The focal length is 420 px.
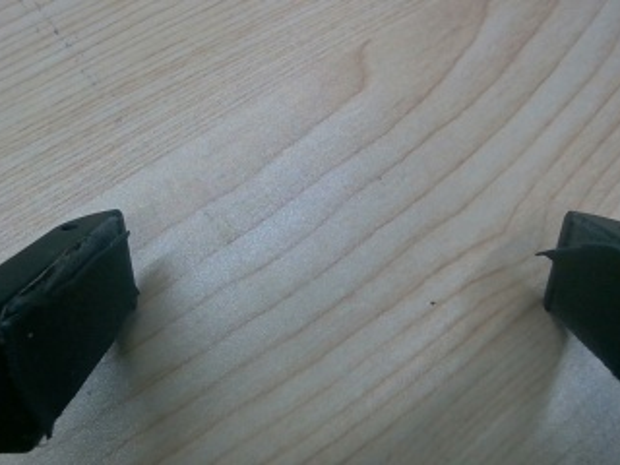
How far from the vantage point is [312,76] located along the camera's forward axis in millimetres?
119

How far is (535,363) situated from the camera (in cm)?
9.0

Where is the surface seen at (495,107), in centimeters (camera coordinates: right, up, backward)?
(5.1, 3.4, -11.6)

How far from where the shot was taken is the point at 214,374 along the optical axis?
0.09m

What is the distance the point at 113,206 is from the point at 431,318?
80 millimetres

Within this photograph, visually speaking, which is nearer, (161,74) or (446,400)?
(446,400)

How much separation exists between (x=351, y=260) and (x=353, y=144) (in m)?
0.03

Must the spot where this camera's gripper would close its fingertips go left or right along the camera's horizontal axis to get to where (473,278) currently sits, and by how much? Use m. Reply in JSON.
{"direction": "right", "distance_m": 0.028}

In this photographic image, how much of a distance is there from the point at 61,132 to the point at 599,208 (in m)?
0.14

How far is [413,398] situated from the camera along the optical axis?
0.09 m

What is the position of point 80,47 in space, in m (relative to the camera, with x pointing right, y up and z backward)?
(-0.067, 0.054, -0.121)

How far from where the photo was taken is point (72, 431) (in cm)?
8.5

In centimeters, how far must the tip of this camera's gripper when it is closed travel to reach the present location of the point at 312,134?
2.9

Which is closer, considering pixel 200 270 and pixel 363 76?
pixel 200 270

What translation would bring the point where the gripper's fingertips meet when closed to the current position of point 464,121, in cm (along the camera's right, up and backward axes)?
(3.2, 3.2, -0.2)

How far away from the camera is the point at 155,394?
0.287 feet

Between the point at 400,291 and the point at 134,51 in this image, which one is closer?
the point at 400,291

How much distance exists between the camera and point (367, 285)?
0.10m

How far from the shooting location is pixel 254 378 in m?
0.09

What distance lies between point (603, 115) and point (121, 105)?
0.435 ft

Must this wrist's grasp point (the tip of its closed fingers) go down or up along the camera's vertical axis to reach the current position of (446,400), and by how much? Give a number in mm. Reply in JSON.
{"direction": "down", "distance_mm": 33}

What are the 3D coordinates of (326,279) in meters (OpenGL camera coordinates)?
(0.004, -0.011, -0.097)

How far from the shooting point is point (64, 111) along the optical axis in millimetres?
113

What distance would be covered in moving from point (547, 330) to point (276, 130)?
8.1cm
